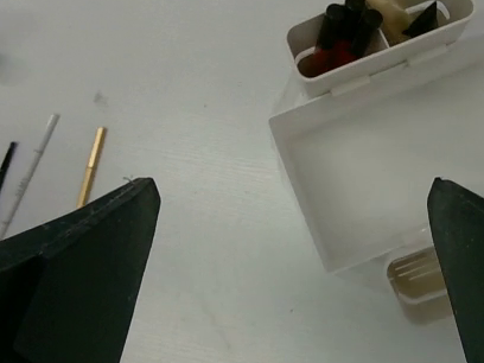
* **the thin black pencil depth along approach from the fingertips:** 19.4 cm
* **the thin black pencil sideways distance from gripper:** 27.6 cm left
